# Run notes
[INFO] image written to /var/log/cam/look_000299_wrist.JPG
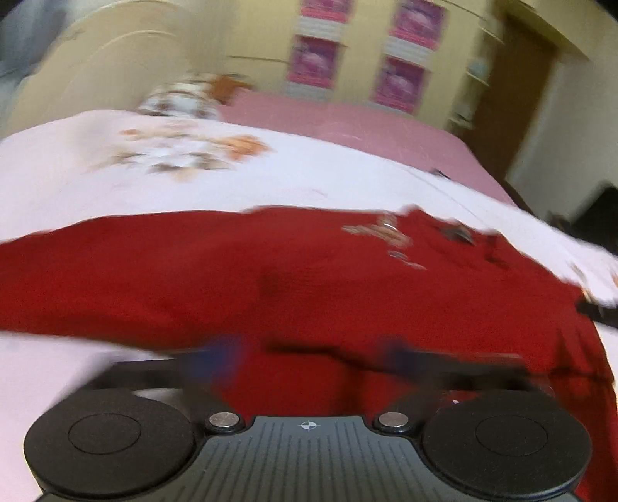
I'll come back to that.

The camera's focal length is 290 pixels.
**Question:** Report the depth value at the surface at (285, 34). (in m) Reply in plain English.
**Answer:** The surface at (285, 34) has a depth from the camera of 1.83 meters.

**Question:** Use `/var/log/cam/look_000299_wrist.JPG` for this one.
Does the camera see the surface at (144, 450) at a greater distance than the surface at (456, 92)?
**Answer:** No

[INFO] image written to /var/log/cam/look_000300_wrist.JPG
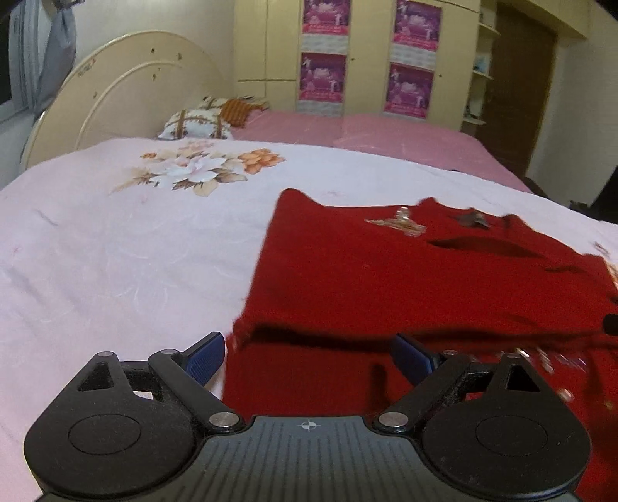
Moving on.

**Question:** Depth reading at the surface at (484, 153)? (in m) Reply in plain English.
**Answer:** The z-distance from the camera to the surface at (484, 153) is 1.24 meters.

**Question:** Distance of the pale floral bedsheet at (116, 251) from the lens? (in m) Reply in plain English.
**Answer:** The pale floral bedsheet at (116, 251) appears at a camera distance of 0.19 meters.

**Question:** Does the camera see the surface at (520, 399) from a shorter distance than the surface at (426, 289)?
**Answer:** Yes

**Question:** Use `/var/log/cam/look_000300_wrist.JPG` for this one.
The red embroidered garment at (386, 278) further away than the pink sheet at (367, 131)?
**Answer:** No

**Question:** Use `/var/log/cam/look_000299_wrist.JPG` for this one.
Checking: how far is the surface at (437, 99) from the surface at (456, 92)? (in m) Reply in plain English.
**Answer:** The surface at (437, 99) and the surface at (456, 92) sit about 0.22 meters from each other.

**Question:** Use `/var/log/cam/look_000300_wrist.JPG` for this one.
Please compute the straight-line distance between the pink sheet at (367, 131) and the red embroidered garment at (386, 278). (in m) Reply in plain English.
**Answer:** The Euclidean distance from the pink sheet at (367, 131) to the red embroidered garment at (386, 278) measures 1.20 meters.

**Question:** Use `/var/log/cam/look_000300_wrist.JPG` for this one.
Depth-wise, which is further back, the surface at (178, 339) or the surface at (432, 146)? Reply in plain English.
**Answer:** Measured from the camera, the farther of the surface at (178, 339) and the surface at (432, 146) is the surface at (432, 146).

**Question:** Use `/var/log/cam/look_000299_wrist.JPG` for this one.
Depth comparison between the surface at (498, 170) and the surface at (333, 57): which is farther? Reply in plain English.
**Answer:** Seen from the camera, of the surface at (498, 170) and the surface at (333, 57) the further one is the surface at (498, 170).

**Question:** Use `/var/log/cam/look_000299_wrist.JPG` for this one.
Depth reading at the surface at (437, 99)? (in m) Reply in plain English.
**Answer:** By my estimate, the surface at (437, 99) is 2.22 meters from the camera.

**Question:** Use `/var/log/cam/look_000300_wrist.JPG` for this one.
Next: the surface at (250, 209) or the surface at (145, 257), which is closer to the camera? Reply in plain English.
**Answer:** Between the surface at (250, 209) and the surface at (145, 257), the lens is nearest to the surface at (145, 257).

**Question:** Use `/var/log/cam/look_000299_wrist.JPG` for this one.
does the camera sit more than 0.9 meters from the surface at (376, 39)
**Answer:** Yes

